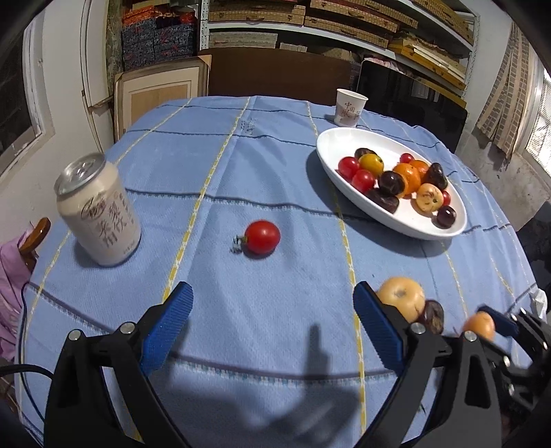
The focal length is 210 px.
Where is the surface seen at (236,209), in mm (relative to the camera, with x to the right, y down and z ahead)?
(-37, -18, 218)

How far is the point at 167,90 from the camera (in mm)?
923

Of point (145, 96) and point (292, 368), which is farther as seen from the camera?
point (145, 96)

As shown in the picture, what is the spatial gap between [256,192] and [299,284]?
0.118 meters

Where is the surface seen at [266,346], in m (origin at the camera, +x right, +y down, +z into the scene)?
(-0.005, 0.085, 0.133)

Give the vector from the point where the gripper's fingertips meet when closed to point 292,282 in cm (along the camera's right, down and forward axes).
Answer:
(1.7, 1.1, 4.0)

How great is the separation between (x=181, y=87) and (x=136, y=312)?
48.91 inches

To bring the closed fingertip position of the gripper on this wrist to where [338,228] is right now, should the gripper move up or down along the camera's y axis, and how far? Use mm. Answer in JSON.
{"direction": "up", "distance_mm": 34}

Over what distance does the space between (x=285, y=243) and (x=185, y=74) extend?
48.20 inches

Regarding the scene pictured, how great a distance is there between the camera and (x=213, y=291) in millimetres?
158

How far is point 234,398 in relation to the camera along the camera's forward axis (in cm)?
10.6

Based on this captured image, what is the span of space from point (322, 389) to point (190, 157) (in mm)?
308

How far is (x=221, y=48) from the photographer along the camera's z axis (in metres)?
0.853

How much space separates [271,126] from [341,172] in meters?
0.189

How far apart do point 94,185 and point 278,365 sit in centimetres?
18.4

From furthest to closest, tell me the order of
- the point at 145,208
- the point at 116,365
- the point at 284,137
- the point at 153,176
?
the point at 284,137
the point at 153,176
the point at 145,208
the point at 116,365

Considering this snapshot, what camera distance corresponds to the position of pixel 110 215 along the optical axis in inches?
5.10

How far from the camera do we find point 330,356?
13.1 cm

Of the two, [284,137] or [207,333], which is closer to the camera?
[207,333]

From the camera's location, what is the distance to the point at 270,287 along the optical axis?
0.543 feet

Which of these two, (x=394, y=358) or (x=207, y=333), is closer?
(x=394, y=358)

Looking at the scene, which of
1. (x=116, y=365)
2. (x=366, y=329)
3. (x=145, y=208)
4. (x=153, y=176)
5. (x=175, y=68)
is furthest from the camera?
(x=175, y=68)

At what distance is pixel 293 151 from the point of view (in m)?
0.314

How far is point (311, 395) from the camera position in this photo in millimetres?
110

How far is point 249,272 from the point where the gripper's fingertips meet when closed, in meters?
0.046

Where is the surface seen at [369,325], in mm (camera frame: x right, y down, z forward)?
(48, 48, 88)

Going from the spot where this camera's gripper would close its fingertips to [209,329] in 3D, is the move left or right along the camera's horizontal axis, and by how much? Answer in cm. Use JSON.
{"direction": "left", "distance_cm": 4.6}
